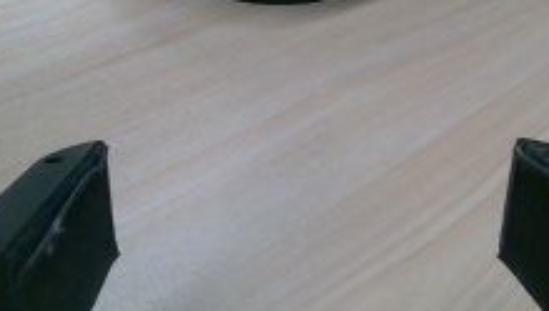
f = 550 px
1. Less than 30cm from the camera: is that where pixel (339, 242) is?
yes
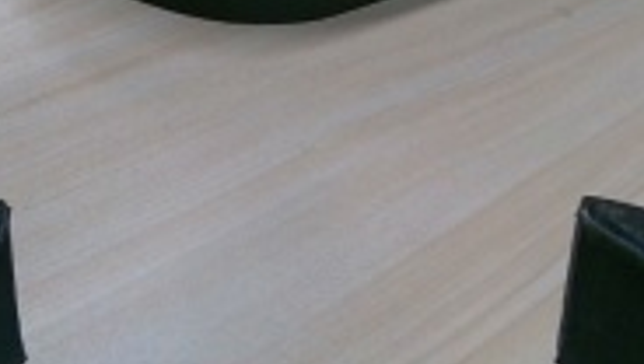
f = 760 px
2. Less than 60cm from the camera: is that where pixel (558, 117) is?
yes
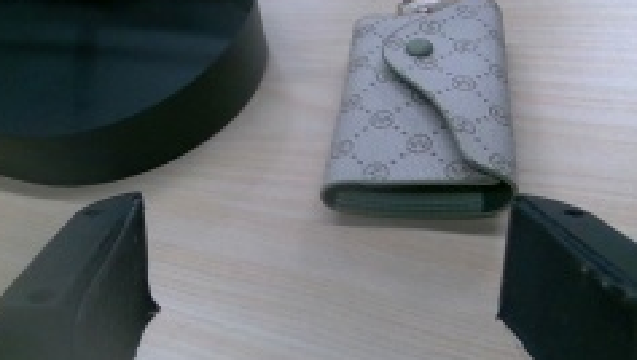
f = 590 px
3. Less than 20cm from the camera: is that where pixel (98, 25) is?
no
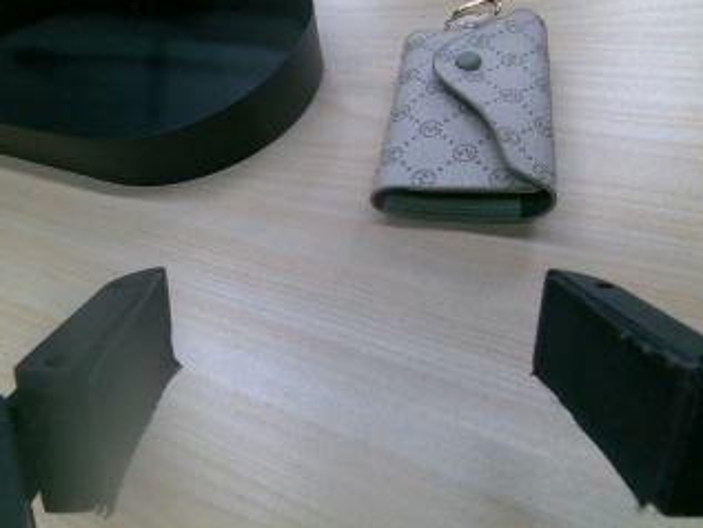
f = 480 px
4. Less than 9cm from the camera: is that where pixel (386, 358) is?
no
